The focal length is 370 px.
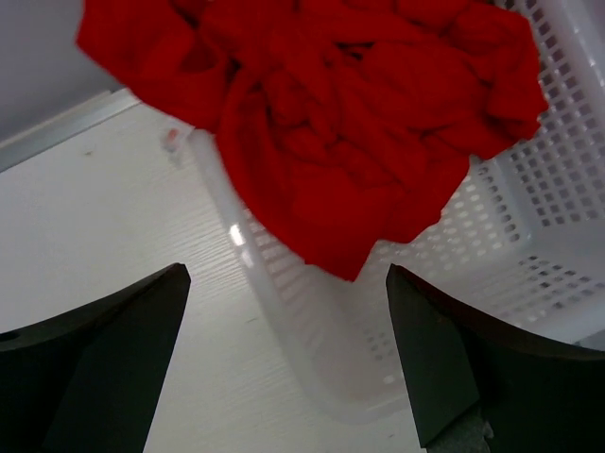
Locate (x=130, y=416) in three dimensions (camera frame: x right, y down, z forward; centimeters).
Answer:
(-4.7, 5.1, 10.1)

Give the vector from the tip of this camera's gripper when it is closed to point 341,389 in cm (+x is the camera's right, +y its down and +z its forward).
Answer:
(3.2, 8.8, 9.6)

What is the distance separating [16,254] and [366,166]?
0.341 meters

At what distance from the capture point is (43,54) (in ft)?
0.960

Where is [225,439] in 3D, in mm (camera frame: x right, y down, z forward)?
(-72, 194, 343)

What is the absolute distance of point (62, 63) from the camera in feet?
1.018

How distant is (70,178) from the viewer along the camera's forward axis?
354 mm

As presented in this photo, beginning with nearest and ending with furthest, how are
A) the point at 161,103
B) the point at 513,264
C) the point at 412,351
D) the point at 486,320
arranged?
the point at 486,320
the point at 412,351
the point at 161,103
the point at 513,264

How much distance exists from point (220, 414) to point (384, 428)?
0.152m

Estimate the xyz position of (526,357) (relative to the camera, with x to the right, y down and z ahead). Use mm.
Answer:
(37, 21, 61)

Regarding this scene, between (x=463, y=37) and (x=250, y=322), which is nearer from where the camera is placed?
(x=463, y=37)

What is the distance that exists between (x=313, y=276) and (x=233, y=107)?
0.491ft

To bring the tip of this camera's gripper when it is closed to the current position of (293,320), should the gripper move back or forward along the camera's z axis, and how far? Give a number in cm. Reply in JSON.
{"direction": "forward", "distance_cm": 9.3}

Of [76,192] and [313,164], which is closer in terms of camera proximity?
[313,164]

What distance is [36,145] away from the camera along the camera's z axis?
36.0 centimetres

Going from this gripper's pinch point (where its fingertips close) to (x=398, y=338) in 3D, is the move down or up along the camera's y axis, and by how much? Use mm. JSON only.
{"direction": "down", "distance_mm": 22}

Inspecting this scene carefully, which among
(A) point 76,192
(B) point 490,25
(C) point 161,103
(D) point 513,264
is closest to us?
(C) point 161,103

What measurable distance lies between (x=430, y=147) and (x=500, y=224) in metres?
0.096

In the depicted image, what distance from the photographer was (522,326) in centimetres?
24.5

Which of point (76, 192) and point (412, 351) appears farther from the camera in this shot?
point (76, 192)

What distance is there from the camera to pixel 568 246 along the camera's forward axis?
28.8 cm

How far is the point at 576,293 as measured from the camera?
24.8cm

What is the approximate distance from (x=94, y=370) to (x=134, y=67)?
0.198 meters

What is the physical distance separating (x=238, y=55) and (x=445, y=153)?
184 mm

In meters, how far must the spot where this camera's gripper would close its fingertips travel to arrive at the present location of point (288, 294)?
0.108

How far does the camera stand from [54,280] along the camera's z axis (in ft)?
1.155

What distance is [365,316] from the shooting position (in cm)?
33.8
